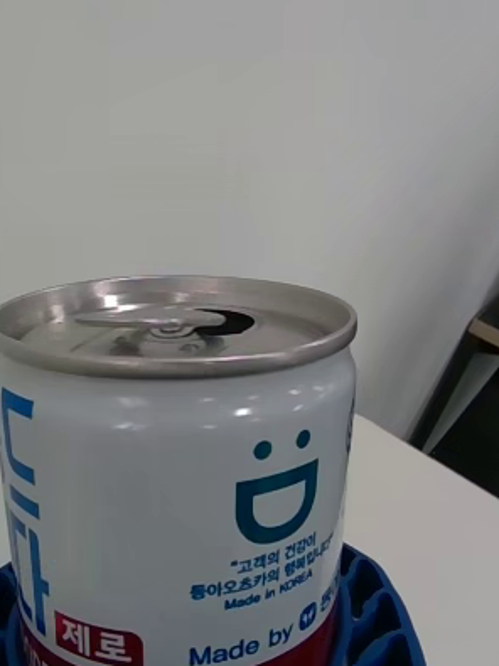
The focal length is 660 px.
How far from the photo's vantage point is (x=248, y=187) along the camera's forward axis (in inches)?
14.11

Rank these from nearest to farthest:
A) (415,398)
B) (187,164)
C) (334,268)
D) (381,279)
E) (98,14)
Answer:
(98,14) → (187,164) → (334,268) → (381,279) → (415,398)

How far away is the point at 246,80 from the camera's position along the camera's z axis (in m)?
0.309

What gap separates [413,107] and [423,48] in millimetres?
46

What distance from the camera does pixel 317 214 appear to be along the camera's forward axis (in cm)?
45.3

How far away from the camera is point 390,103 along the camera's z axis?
1.508 ft

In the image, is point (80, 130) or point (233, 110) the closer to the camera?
point (80, 130)

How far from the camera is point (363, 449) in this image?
674mm

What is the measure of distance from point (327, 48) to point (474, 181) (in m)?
0.453

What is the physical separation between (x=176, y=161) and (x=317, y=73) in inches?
4.49

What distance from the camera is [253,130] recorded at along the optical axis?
33.5 cm

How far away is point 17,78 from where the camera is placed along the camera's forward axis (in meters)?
0.204

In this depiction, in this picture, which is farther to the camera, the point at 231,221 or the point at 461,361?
the point at 461,361

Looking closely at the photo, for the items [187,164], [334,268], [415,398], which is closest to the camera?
[187,164]

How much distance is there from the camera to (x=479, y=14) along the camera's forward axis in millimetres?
518

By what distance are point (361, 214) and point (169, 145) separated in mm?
264

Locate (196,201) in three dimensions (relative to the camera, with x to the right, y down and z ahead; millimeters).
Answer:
(-26, -64, 324)

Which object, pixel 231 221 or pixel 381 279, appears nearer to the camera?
pixel 231 221

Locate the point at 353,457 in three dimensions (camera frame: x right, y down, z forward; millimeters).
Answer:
(101, 123, 659)

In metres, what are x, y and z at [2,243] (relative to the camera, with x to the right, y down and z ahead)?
(-0.089, -0.032, 0.232)

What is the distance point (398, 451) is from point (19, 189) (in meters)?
0.550

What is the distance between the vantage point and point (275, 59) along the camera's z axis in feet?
1.051

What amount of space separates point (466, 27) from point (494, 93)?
0.527ft
